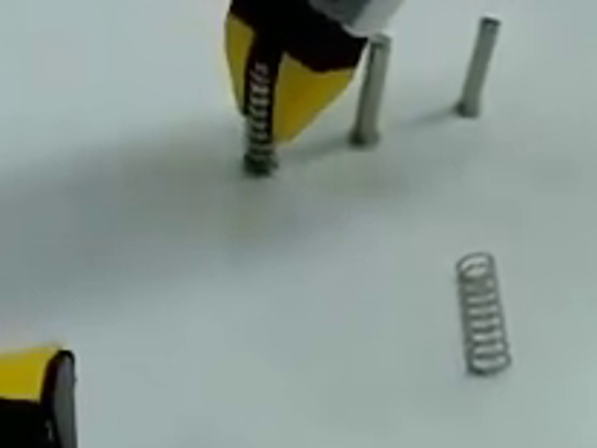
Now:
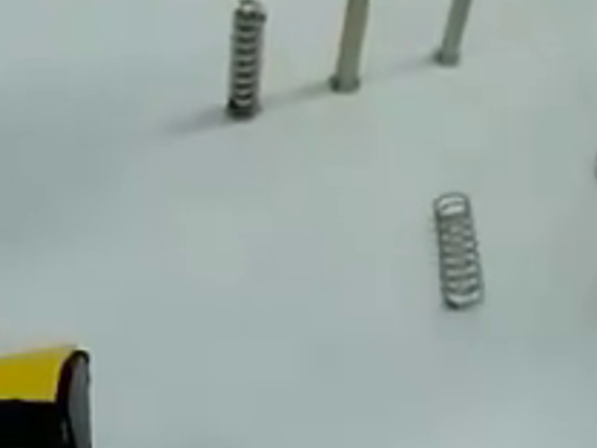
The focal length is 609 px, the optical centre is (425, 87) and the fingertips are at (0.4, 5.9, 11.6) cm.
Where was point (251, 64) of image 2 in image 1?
[268, 119]
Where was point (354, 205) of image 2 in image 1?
[375, 266]
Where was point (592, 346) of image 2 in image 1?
out of view
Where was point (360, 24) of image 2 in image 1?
[379, 77]
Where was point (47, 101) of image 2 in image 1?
[55, 149]
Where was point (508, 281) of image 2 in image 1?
[531, 343]
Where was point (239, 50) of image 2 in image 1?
[256, 104]
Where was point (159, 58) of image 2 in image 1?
[171, 107]
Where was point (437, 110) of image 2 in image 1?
[459, 165]
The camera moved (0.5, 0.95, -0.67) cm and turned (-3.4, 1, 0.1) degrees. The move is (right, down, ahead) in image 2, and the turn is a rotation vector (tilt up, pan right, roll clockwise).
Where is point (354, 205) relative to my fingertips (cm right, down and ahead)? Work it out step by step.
Match in image 1: (375, 266)
Lens distortion: too large to triangulate
Depth ≈ 25.1 cm
Right of the camera = (x − centre x) × depth / focal length = (354 − 425) × 25.1 / 609 = -2.9 cm
Down from the camera = (y − centre y) × depth / focal length = (205 − 87) × 25.1 / 609 = 4.9 cm
From the fingertips = (right, down, depth) − fingertips = (-2.9, 4.9, 25.1) − (0.4, 5.9, 11.6) = (-3.3, -1.0, 13.5) cm
Would the fingertips close on that exact spot? no
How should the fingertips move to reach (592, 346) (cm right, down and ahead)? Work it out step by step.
Match in image 1: out of view, so can't triangulate
Depth ≈ 21.0 cm
Right of the camera ≈ 6.3 cm
Down from the camera ≈ 9.8 cm
From the fingertips = (right, down, depth) − fingertips = (6.3, 9.8, 21.0) − (0.4, 5.9, 11.6) = (5.9, 3.9, 9.4) cm
Would the fingertips close on that exact spot? no
